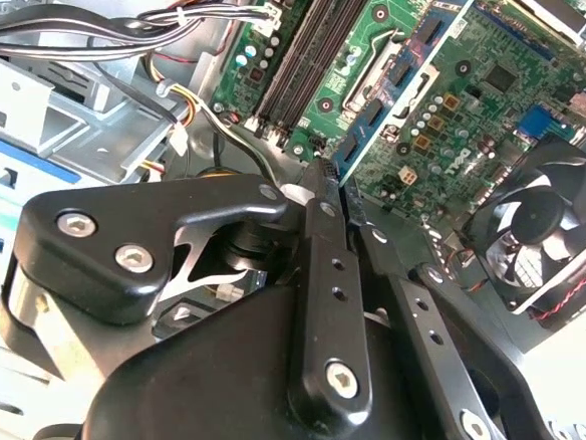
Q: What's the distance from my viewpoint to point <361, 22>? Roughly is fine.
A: 278 mm.
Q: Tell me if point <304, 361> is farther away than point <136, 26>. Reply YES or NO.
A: NO
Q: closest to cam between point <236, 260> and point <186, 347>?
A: That's point <186, 347>.
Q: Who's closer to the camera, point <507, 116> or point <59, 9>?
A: That's point <59, 9>.
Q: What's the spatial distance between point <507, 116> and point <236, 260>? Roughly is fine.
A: About 285 mm.
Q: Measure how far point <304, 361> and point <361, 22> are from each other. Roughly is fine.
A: My estimate is 271 mm.
